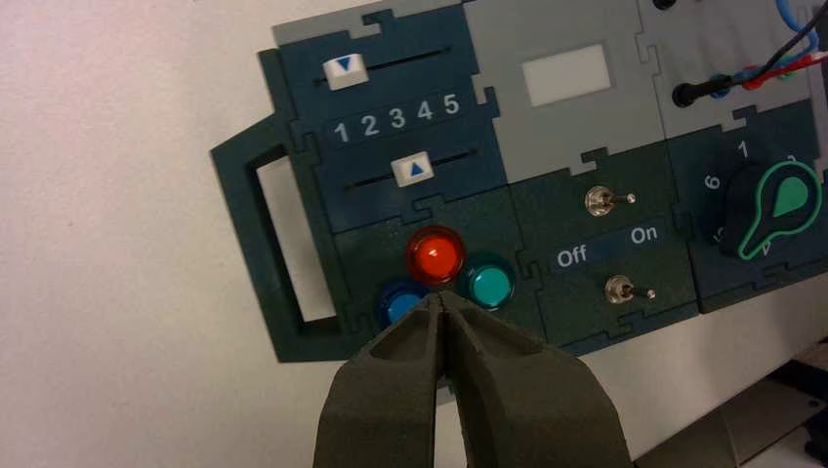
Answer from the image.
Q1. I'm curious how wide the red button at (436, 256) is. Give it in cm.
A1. 3.2 centimetres.

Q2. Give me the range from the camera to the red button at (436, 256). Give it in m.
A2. 0.220 metres.

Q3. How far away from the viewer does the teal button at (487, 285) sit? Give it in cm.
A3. 22.5 centimetres.

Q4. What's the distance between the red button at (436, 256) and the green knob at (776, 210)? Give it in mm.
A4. 192 millimetres.

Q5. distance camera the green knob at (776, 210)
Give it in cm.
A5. 23.3 centimetres.

